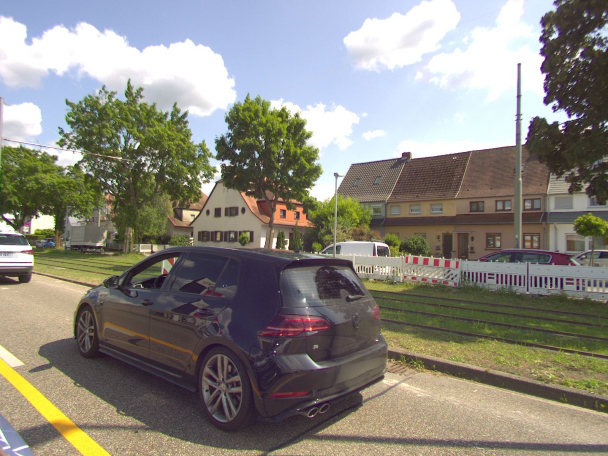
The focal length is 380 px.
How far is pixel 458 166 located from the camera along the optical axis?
35.3 m

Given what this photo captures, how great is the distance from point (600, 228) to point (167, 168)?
2928 cm

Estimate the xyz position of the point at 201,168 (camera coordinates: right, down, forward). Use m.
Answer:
(-8.98, -5.08, 33.08)

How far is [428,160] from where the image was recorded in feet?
125

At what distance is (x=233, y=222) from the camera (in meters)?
43.6

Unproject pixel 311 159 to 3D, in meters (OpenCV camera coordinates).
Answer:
(0.38, -3.31, 18.98)

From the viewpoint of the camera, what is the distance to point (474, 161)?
1365 inches

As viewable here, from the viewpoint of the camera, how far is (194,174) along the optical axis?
103 ft

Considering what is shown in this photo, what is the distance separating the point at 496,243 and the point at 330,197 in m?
14.6

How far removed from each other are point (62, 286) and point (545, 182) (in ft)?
104

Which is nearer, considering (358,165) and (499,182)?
(499,182)

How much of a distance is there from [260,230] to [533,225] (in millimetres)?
24831

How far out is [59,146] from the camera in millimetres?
31255

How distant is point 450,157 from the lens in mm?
36850

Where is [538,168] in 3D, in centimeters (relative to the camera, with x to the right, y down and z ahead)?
(1844, -452, 3054)

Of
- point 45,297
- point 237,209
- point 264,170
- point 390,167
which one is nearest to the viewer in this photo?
point 45,297

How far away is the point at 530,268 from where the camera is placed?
12340mm

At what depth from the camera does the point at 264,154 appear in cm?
1933

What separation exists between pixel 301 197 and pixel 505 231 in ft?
60.7

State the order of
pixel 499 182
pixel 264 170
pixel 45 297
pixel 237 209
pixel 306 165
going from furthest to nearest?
pixel 237 209 > pixel 499 182 > pixel 264 170 > pixel 306 165 > pixel 45 297

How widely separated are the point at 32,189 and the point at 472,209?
42.6m

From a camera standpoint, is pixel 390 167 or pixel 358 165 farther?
pixel 358 165

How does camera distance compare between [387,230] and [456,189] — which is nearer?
[456,189]
